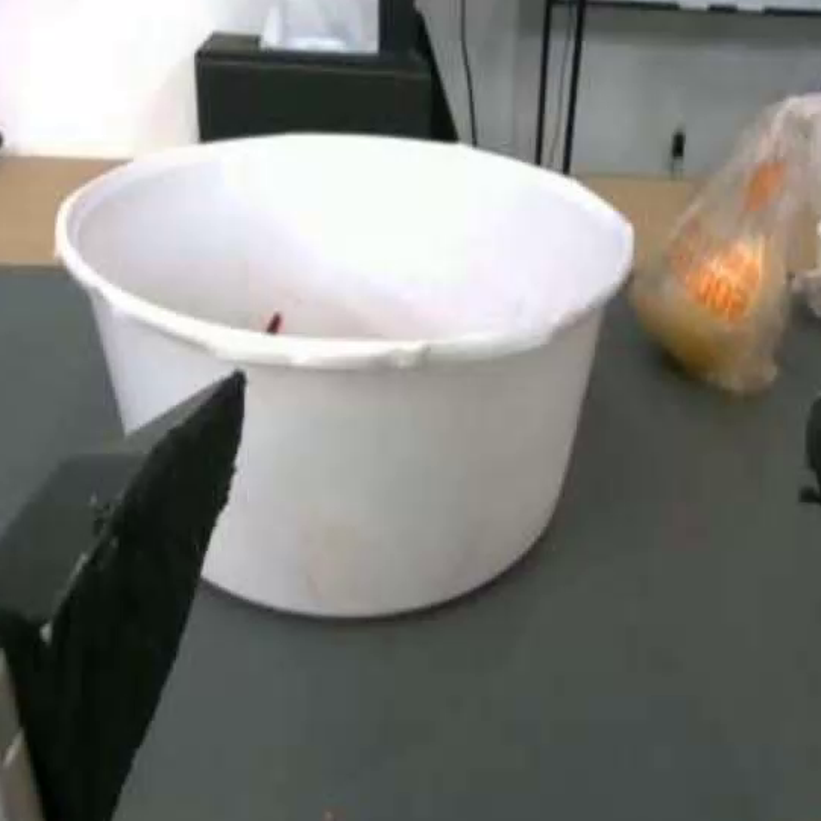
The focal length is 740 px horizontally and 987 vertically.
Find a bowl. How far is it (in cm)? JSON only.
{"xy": [348, 355], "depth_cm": 22.4}
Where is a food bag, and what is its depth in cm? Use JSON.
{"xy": [732, 273], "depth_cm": 41.4}
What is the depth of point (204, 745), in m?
0.231
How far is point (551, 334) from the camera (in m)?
0.244
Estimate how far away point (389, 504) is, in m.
0.258
